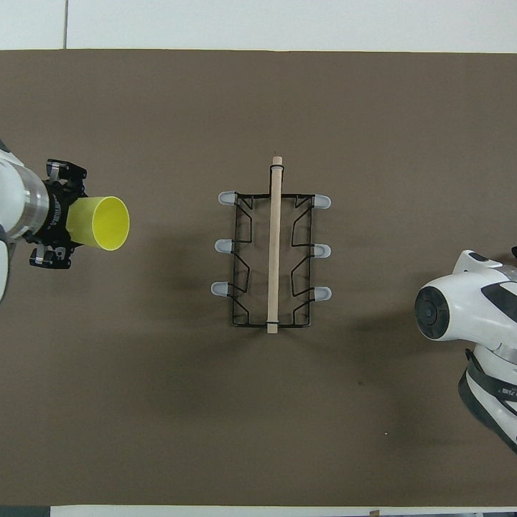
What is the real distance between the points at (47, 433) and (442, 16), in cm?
101.6
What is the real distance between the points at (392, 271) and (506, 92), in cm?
38.9
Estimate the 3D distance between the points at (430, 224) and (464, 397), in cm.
32.8
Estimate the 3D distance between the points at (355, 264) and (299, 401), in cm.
25.3
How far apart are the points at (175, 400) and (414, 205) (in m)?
0.536
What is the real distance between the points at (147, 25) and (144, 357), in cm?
60.7
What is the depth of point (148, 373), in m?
0.838
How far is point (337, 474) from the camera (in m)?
0.815
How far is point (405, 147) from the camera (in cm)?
88.2
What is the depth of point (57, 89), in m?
0.888
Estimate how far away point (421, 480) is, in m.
0.814
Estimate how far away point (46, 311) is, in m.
0.841
